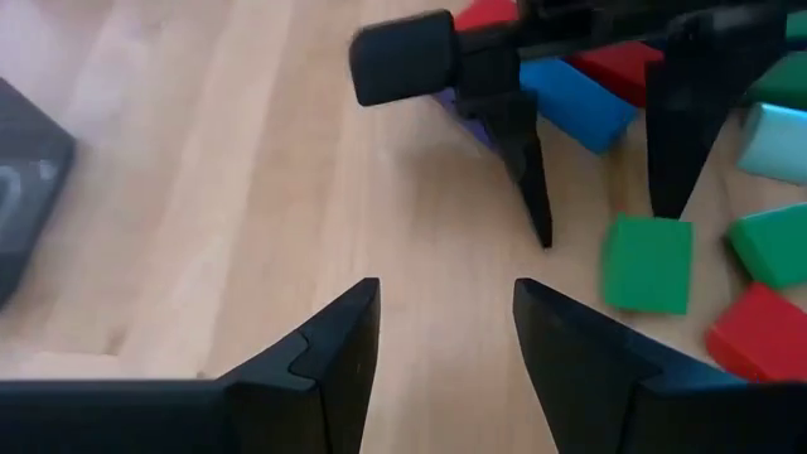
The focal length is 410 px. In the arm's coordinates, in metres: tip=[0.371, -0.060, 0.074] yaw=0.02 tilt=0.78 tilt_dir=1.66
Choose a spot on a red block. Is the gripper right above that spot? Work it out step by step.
Red block: pixel (758, 334)
Going straight down, the gripper lands at: (443, 348)
Error right in the picture ≈ 0.117 m
Error up in the picture ≈ 0.000 m
Picture right, in the arm's axes = (cos(yaw), sin(yaw)) = (cos(0.02), sin(0.02)) = (1.000, 0.020)
Picture up, in the arm's axes = (-sin(yaw), cos(yaw)) = (-0.020, 1.000)
Move = error right * picture right + error up * picture up = 0.117 * (1.000, 0.020) + 0.000 * (-0.020, 1.000) = (0.117, 0.002) m
Target = tip + move = (0.371, -0.060) + (0.117, 0.002) = (0.488, -0.058) m
Distance to move = sqrt(0.117^2 + 0.002^2) = 0.117 m
Lined up (within 0.02 m)? 0.117 >= 0.02, so no
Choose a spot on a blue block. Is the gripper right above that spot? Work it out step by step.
Blue block: pixel (593, 115)
Going straight down, the gripper lands at: (443, 348)
Error right in the picture ≈ 0.077 m
Error up in the picture ≈ 0.107 m
Picture right, in the arm's axes = (cos(yaw), sin(yaw)) = (cos(0.02), sin(0.02)) = (1.000, 0.020)
Picture up, in the arm's axes = (-sin(yaw), cos(yaw)) = (-0.020, 1.000)
Move = error right * picture right + error up * picture up = 0.077 * (1.000, 0.020) + 0.107 * (-0.020, 1.000) = (0.075, 0.109) m
Target = tip + move = (0.371, -0.060) + (0.075, 0.109) = (0.446, 0.049) m
Distance to move = sqrt(0.075^2 + 0.109^2) = 0.132 m
Lined up (within 0.02 m)? 0.132 >= 0.02, so no
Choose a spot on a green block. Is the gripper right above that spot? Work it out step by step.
Green block: pixel (648, 244)
Going straight down, the gripper lands at: (443, 348)
Error right in the picture ≈ 0.087 m
Error up in the picture ≈ 0.037 m
Picture right, in the arm's axes = (cos(yaw), sin(yaw)) = (cos(0.02), sin(0.02)) = (1.000, 0.020)
Picture up, in the arm's axes = (-sin(yaw), cos(yaw)) = (-0.020, 1.000)
Move = error right * picture right + error up * picture up = 0.087 * (1.000, 0.020) + 0.037 * (-0.020, 1.000) = (0.086, 0.039) m
Target = tip + move = (0.371, -0.060) + (0.086, 0.039) = (0.457, -0.021) m
Distance to move = sqrt(0.086^2 + 0.039^2) = 0.094 m
Lined up (within 0.02 m)? 0.094 >= 0.02, so no
